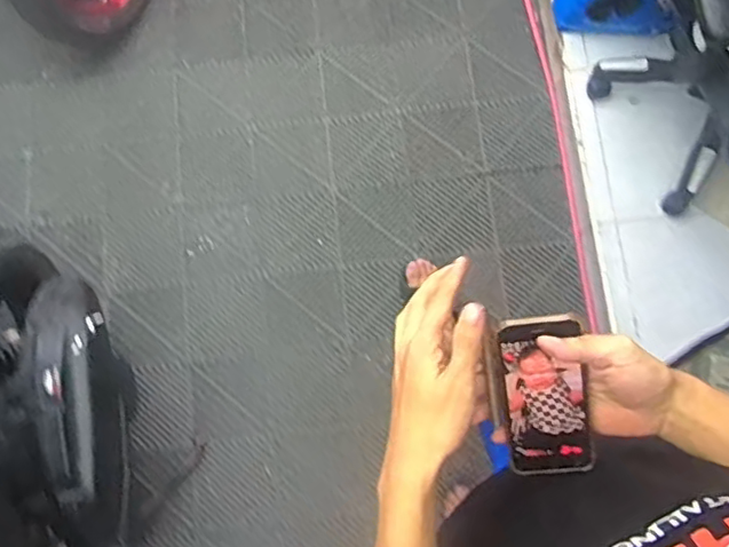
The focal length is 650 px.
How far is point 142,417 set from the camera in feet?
5.114

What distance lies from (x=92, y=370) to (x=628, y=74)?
1310mm

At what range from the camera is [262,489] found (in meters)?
1.520

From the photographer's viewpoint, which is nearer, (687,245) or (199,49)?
(687,245)

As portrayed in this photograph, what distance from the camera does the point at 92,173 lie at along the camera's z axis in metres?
1.714

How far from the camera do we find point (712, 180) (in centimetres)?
148.0

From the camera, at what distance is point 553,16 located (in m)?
1.677

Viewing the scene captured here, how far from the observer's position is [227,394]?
5.162ft

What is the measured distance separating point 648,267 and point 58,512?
129.6 centimetres

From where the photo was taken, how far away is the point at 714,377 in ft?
4.744

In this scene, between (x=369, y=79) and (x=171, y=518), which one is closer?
(x=171, y=518)

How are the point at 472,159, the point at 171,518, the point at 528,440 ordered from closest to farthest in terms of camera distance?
the point at 528,440, the point at 171,518, the point at 472,159

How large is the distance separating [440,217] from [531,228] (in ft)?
0.761

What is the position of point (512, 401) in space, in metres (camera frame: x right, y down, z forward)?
(0.120, 0.104, 0.527)

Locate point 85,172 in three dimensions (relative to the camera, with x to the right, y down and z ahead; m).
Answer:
(-0.736, -0.267, 1.714)

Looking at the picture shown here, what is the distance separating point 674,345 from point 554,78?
2.364 ft

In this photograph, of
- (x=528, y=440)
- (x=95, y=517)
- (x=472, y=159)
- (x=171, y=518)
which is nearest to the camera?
(x=528, y=440)

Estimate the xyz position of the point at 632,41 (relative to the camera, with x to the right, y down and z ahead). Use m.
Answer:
(0.639, -0.553, 1.549)

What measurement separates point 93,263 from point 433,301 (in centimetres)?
134.2

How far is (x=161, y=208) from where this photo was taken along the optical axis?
5.497 feet

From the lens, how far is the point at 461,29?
69.59 inches

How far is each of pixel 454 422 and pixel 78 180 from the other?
1524 millimetres

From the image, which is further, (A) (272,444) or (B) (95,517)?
(A) (272,444)
